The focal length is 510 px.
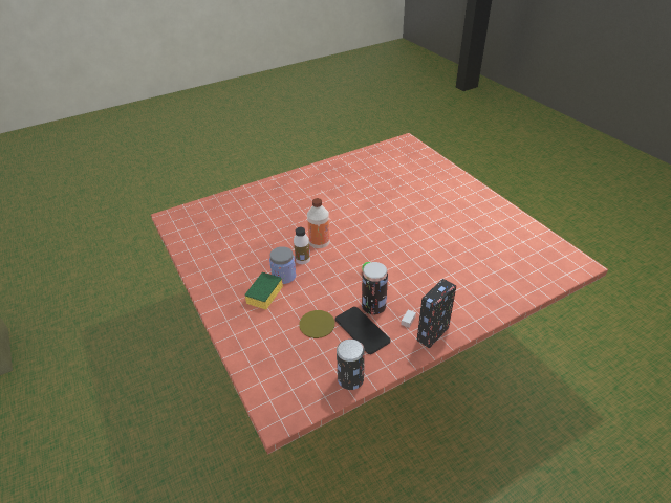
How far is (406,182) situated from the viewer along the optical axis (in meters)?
1.935

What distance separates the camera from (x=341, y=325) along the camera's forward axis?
1.400m

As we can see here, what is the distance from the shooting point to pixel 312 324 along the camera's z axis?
4.624 ft

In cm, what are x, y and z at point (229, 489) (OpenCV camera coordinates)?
(-35.3, 79.2, 169.0)

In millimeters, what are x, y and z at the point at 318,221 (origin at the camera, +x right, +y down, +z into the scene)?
(-54, -93, 1586)

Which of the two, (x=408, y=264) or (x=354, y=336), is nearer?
(x=354, y=336)

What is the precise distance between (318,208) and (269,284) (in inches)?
11.23

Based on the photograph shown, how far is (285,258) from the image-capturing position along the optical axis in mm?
1483

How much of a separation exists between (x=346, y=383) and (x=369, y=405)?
2.430ft

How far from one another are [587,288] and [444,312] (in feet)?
4.482

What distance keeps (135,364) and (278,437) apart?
115.5 centimetres

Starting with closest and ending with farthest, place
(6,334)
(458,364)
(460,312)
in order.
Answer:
1. (460,312)
2. (458,364)
3. (6,334)

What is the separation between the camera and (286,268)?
149.4cm

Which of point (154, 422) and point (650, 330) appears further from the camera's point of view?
point (650, 330)

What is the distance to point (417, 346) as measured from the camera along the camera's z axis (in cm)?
134.8

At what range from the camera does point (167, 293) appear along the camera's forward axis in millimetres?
2389

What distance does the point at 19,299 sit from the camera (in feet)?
7.835
